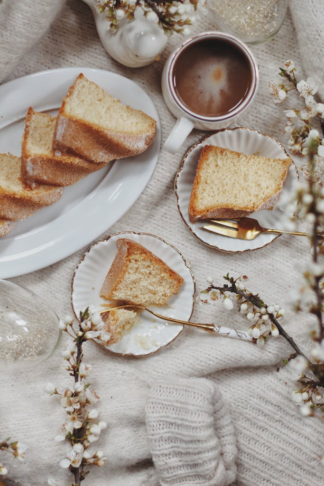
<question>Taking 50 cm as the threshold, is the cake slice on small plate at (136,285) beyond it from the camera?
(1) Yes
(2) No</question>
<answer>(1)</answer>
<question>Depth to the scalloped dessert plate at (247,147), please.
(1) 140 cm
(2) 74 cm</question>
<answer>(2)</answer>
<question>Distance of the spot at pixel (19,243) from camera < 100 cm?
(1) No
(2) Yes</question>
<answer>(2)</answer>
